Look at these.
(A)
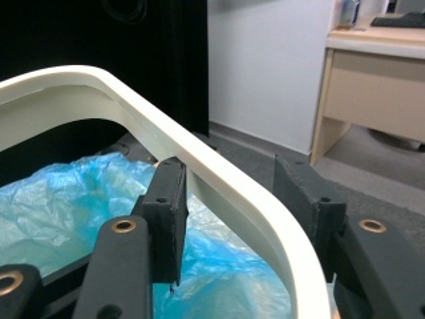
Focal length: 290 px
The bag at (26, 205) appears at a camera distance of 0.17 m.
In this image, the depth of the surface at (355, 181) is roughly 1.56 m.
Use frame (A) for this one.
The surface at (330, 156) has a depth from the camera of 1.77 m.
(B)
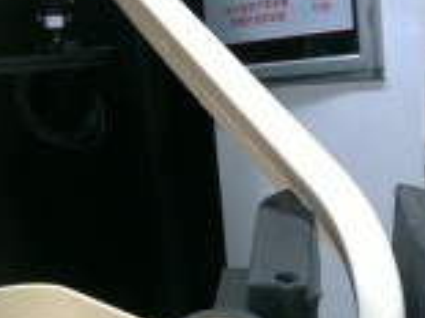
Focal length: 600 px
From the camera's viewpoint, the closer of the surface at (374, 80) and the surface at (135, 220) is the surface at (374, 80).
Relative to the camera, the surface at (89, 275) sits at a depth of 1.76 m.
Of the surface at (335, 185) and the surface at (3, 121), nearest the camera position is the surface at (335, 185).
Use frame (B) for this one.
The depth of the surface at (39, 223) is 1.65 m.
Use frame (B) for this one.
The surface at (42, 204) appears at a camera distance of 1.65 m.
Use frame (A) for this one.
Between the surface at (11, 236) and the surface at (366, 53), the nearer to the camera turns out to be the surface at (11, 236).
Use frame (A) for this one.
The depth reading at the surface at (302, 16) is 1.33 m.
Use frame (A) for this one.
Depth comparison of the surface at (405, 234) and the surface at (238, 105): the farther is the surface at (238, 105).
